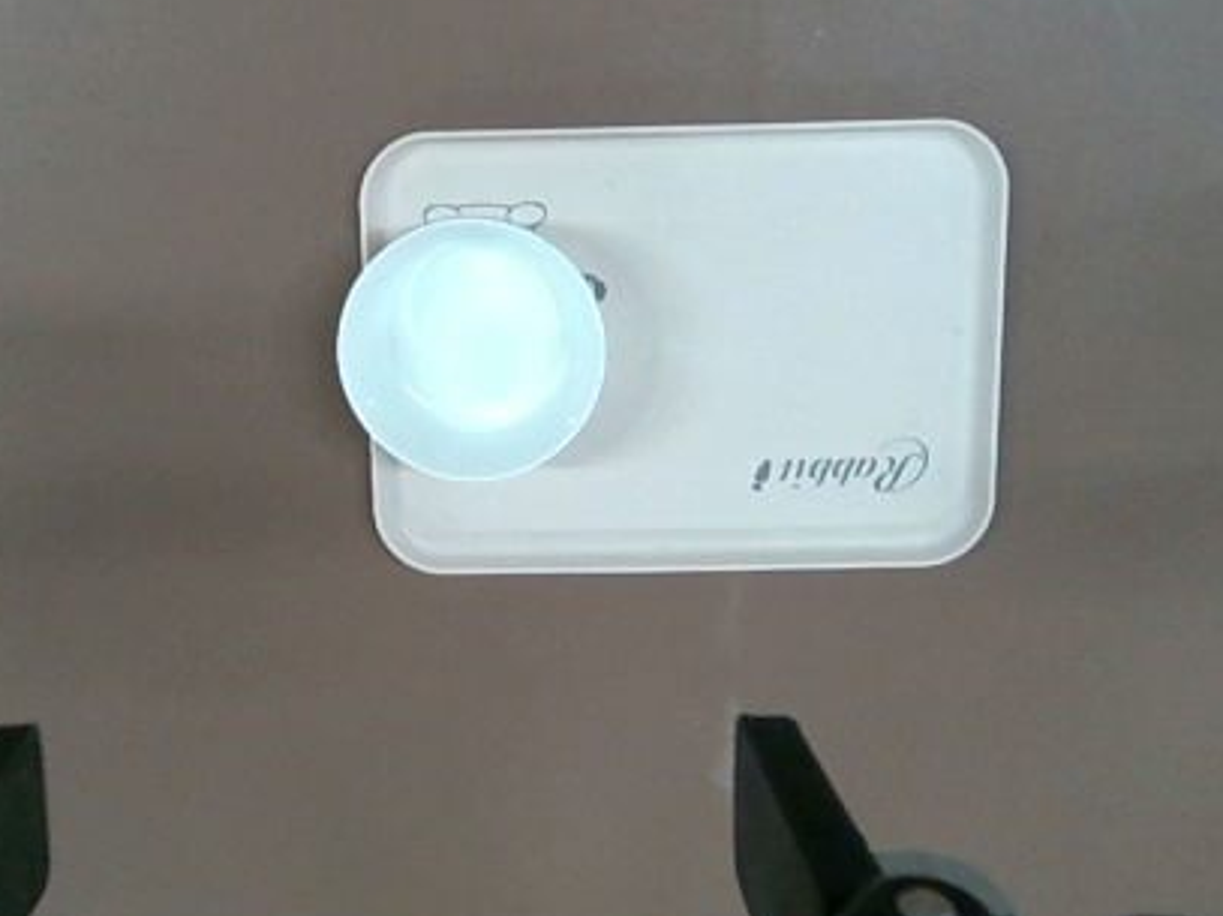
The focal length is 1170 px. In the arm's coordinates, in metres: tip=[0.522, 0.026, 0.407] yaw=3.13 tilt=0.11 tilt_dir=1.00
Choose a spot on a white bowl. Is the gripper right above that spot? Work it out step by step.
White bowl: pixel (470, 325)
Going straight down, the gripper lands at: (494, 286)
Offset right in the image ≈ -0.012 m
Offset up in the image ≈ -0.019 m
Image right, in the arm's axes = (cos(yaw), sin(yaw)) = (cos(3.13), sin(3.13)) = (-1.000, 0.012)
Image up, in the arm's axes = (-sin(yaw), cos(yaw)) = (-0.012, -1.000)
Move = offset right × image right + offset up × image up = -0.012 × (-1.000, 0.012) + (-0.019) × (-0.012, -1.000) = (0.012, 0.019) m
Target = tip + move = (0.522, 0.026) + (0.012, 0.019) = (0.534, 0.045) m
Length of the move = √(0.012² + 0.019²) = 0.022 m
Lined up (within 0.02 m)? 0.022 ≥ 0.02, so no
